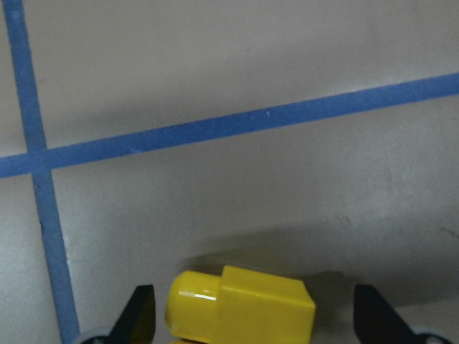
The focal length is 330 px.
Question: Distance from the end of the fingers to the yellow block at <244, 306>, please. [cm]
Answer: 3.5

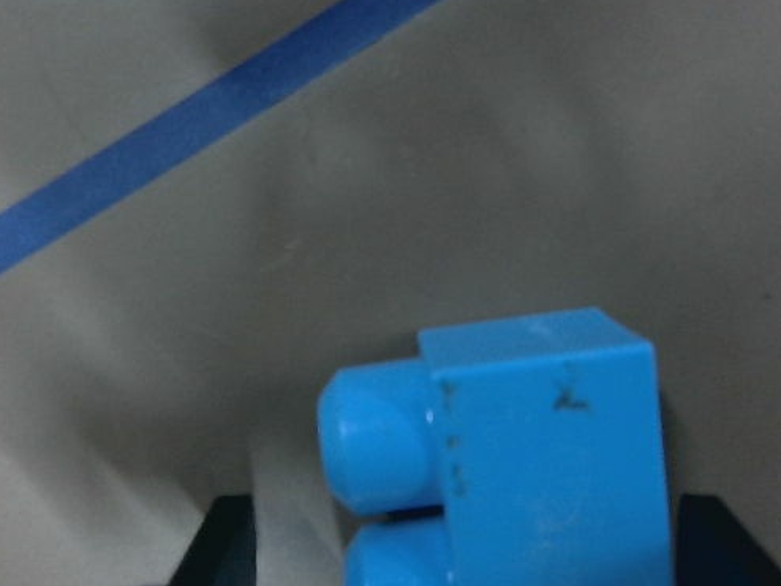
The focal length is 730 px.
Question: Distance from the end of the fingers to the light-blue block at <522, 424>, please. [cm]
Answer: 5.0

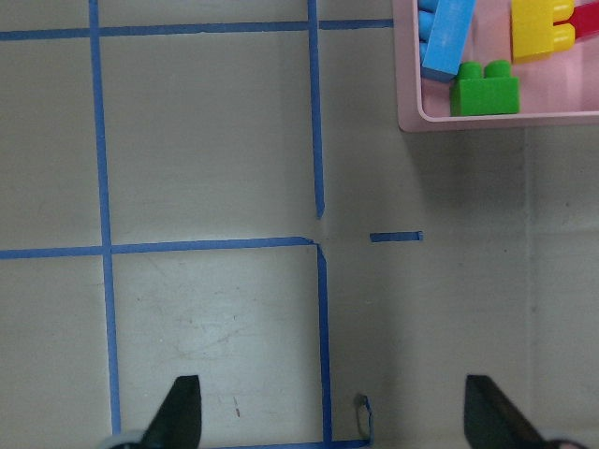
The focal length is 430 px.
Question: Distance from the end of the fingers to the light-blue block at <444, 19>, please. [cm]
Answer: 41.8

